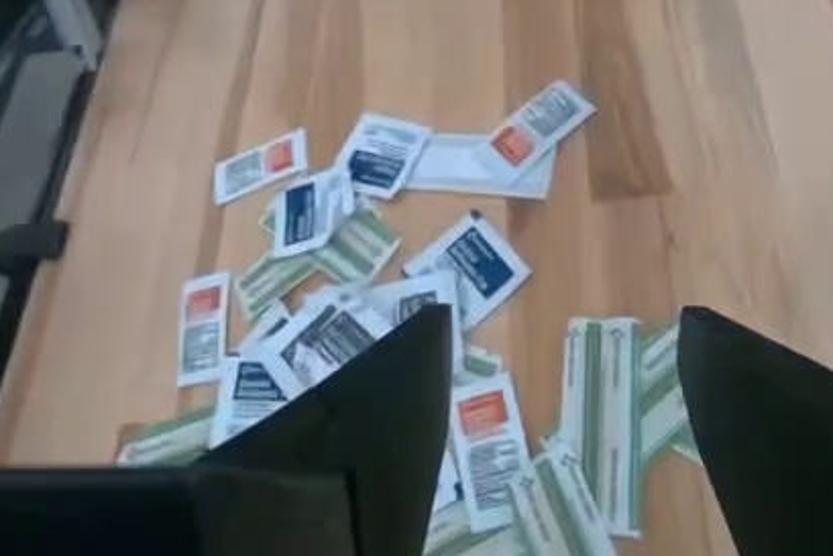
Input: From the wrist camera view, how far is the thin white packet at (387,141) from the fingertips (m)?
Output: 0.29
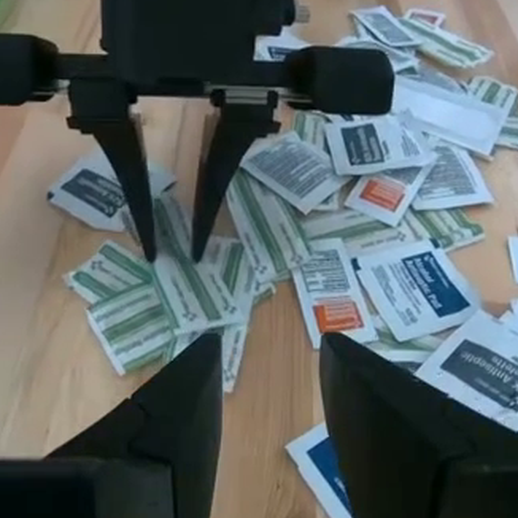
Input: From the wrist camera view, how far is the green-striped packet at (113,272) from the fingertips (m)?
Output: 0.16
